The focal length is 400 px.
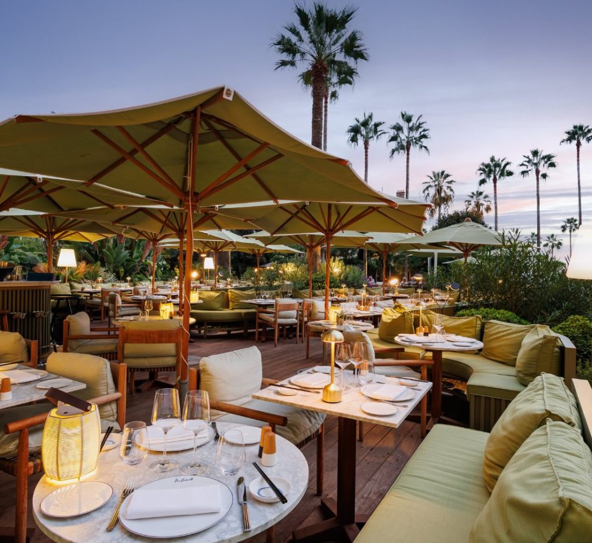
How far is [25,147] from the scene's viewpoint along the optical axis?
3293 millimetres

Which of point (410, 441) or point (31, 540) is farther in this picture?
point (410, 441)

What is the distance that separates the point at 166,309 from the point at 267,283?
9000 mm

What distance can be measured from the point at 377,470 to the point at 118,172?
12.4 ft

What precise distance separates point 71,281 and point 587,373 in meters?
14.3

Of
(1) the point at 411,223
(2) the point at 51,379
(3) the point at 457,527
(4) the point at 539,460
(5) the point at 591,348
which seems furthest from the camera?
(1) the point at 411,223

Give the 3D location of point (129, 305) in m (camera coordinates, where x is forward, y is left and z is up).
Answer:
(11.57, 4.79, -0.99)

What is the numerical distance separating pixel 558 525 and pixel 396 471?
249 centimetres

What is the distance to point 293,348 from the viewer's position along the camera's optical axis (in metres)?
8.35

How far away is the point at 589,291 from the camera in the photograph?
6.33m

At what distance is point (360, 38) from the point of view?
1477 centimetres

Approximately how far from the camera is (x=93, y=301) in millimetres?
11805

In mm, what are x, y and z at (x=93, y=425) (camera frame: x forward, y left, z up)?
(1467, 738, -563)

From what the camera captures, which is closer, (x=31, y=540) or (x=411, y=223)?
(x=31, y=540)

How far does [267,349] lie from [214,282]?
25.2ft

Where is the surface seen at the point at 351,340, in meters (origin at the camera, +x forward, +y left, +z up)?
(3.90, -0.54, -0.67)

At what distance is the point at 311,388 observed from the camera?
273cm

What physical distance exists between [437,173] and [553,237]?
2789 centimetres

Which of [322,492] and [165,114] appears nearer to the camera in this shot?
[165,114]

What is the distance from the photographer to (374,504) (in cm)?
280

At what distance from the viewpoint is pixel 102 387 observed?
2709 mm

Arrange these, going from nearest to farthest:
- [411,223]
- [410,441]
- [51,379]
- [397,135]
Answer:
[51,379]
[410,441]
[411,223]
[397,135]

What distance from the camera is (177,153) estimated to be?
4.03 metres
